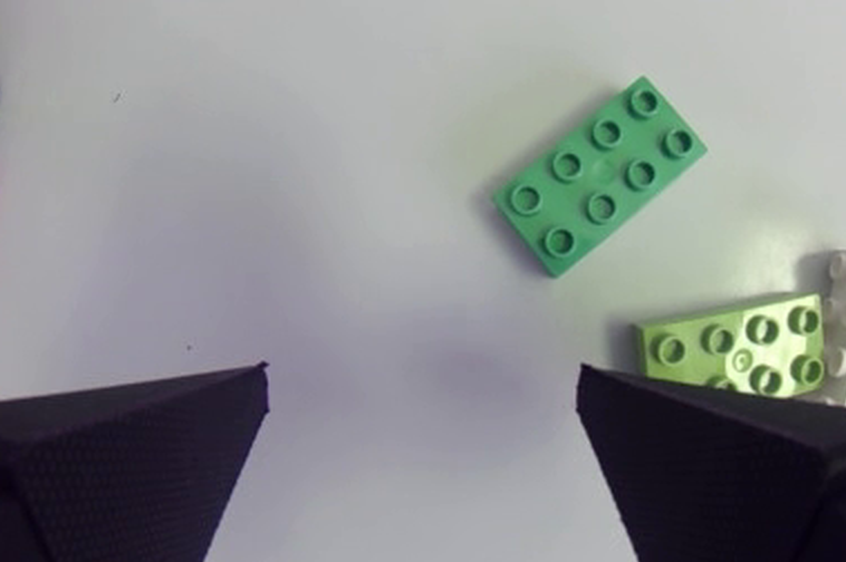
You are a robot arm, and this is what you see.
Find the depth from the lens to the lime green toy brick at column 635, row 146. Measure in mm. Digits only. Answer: 142
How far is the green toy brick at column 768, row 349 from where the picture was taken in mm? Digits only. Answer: 126
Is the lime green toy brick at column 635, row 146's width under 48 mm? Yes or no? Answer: yes
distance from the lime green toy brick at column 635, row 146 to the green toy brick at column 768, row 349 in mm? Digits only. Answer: 75
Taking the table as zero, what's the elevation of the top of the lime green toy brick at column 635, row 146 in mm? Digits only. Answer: 22
